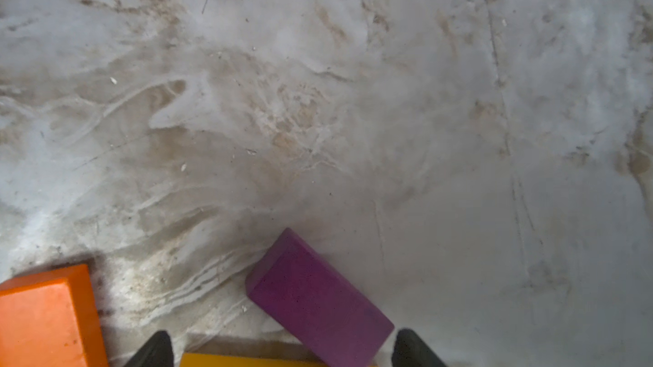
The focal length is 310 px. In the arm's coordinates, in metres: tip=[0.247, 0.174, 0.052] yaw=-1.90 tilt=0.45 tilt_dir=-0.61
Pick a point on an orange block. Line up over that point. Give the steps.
Orange block: at (41, 311)
Where the gripper would land: (278, 309)
Gap right in the image ≈ -0.083 m
Gap up in the image ≈ 0.004 m
Image right, in the arm's axes = (cos(yaw), sin(yaw)) = (cos(-1.90), sin(-1.90)) = (-0.323, -0.946)
Image up, in the arm's axes = (-sin(yaw), cos(yaw)) = (0.946, -0.323)
Move = gap right · image right + gap up · image up = -0.083 · (-0.323, -0.946) + 0.004 · (0.946, -0.323) = (0.031, 0.077) m
Goal = tip + move = (0.247, 0.174) + (0.031, 0.077) = (0.278, 0.251) m
Length of the move = √(0.031² + 0.077²) = 0.083 m
Already lined up (within 0.02 m)? 0.083 ≥ 0.02, so no
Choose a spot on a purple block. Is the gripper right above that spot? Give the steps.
Purple block: at (296, 286)
Where the gripper would land: (278, 309)
Gap right in the image ≈ 0.007 m
Gap up in the image ≈ 0.008 m
Image right, in the arm's axes = (cos(yaw), sin(yaw)) = (cos(-1.90), sin(-1.90)) = (-0.323, -0.946)
Image up, in the arm's axes = (-sin(yaw), cos(yaw)) = (0.946, -0.323)
Move = gap right · image right + gap up · image up = 0.007 · (-0.323, -0.946) + 0.008 · (0.946, -0.323) = (0.005, -0.009) m
Goal = tip + move = (0.247, 0.174) + (0.005, -0.009) = (0.252, 0.165) m
Length of the move = √(0.005² + (-0.009)²) = 0.010 m
Lined up (within 0.02 m)? 0.010 < 0.02, so yes
